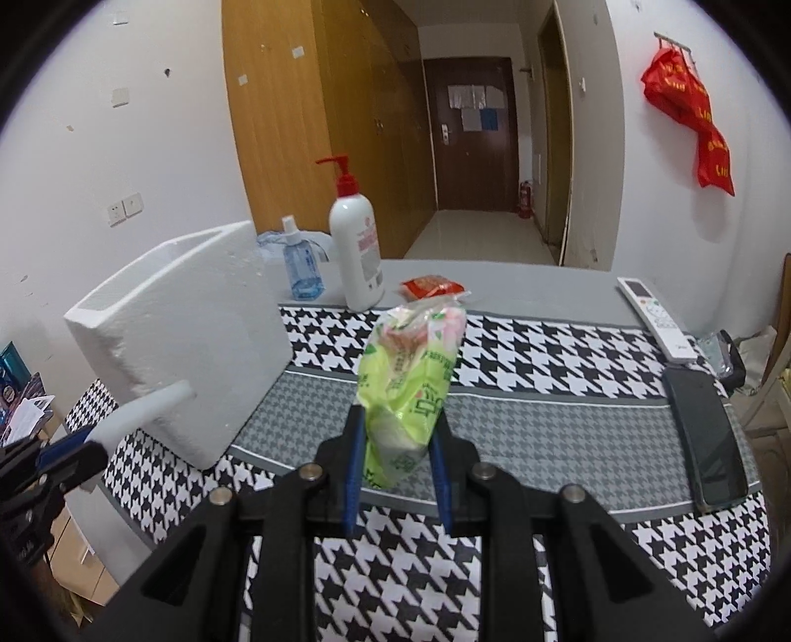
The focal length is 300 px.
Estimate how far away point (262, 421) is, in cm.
25.8
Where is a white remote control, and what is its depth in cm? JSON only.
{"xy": [652, 316], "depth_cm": 28.3}
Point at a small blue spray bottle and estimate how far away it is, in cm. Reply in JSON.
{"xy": [300, 269], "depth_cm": 41.9}
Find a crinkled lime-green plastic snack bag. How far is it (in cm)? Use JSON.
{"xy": [413, 380], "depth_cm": 11.1}
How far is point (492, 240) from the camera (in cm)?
259.6
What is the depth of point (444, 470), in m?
0.08
